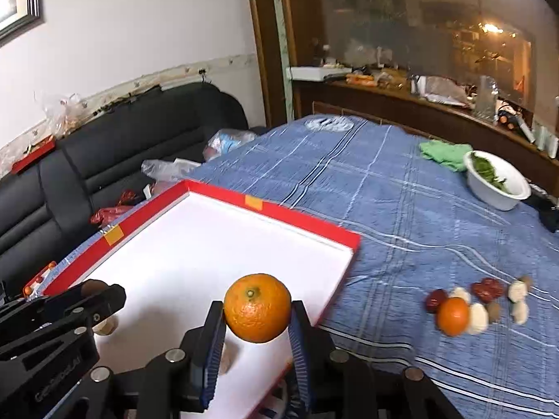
Next, the distance between the green cloth near 445,152 and the orange near 258,306. Measure in mm. No need to be exact.
Answer:
About 566 mm.
The orange near 258,306 width, in mm? No need to be exact.
Answer:
About 30 mm.
Find the distance between the green cloth near 445,152 and the camera. Measure in mm. No need to be exact.
Answer:
About 410 mm.
